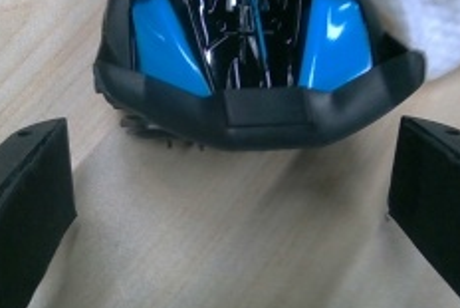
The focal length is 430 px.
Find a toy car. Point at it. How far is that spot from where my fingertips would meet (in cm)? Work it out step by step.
Where the fingertips would meet: at (225, 143), depth ≈ 11.4 cm
Toy car: at (250, 60), depth ≈ 8.2 cm
Ahead = object depth − fingertip depth = 8.2 − 11.4 = -3.2 cm
Right of the fingertips ≈ 0.2 cm
Down from the fingertips ≈ -1.8 cm
Distance = √(ahead² + right² + down²) = √((-3.2)² + 0.2² + (-1.8)²) = 3.7 cm
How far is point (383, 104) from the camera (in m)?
0.078
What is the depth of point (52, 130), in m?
0.082
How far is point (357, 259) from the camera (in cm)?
10.4
